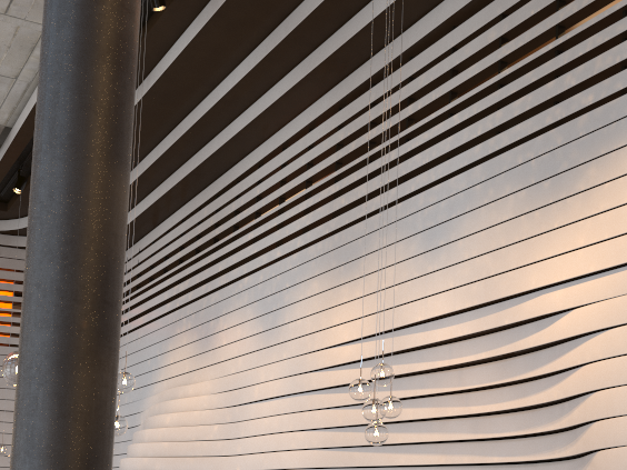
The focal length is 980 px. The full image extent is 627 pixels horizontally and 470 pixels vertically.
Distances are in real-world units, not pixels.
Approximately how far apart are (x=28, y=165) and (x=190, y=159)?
3107 millimetres

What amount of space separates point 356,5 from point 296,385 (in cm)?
338

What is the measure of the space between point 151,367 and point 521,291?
7.40m

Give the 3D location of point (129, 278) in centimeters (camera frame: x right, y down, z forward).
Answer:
(-279, 65, 1490)

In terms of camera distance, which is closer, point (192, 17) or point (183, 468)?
point (192, 17)

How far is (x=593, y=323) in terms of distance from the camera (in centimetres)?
604

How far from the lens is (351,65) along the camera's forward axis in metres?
9.27

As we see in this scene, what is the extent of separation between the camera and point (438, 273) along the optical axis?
7540 mm

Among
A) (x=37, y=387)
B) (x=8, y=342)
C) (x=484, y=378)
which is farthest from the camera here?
(x=8, y=342)

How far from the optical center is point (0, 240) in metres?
16.0

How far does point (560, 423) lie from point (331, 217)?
140 inches

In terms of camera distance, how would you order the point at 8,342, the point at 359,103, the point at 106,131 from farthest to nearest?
the point at 8,342
the point at 359,103
the point at 106,131

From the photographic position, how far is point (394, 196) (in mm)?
8312

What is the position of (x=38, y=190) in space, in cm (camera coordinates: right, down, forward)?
(-103, -16, 370)

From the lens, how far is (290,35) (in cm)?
916

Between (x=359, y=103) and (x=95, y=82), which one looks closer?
(x=95, y=82)

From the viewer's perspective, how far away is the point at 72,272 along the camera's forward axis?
357 centimetres

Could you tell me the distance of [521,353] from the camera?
22.6ft

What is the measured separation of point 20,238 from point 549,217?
1140 cm

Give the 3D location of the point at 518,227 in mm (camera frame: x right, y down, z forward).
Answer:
(1385, -41, 6822)

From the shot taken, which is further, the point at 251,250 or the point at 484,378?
the point at 251,250

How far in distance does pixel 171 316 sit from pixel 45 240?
9080 mm

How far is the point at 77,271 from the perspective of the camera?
11.7 feet
